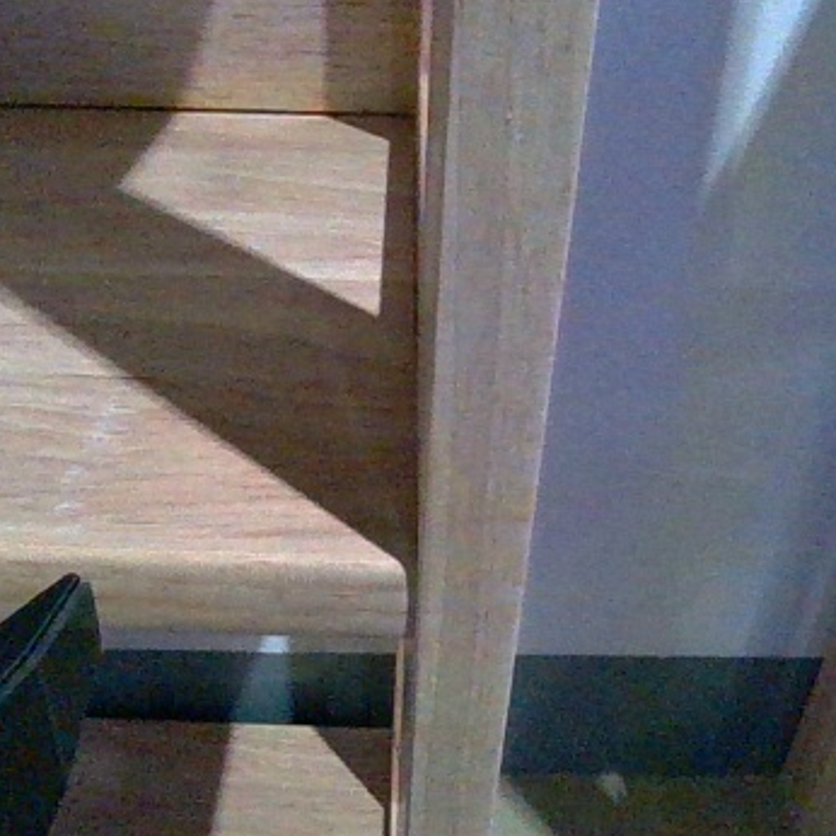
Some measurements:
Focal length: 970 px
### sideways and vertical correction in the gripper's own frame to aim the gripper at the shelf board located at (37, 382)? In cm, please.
9.3 centimetres to the left, then 3.6 centimetres down.

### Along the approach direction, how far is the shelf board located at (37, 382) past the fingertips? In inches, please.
4.9 inches.

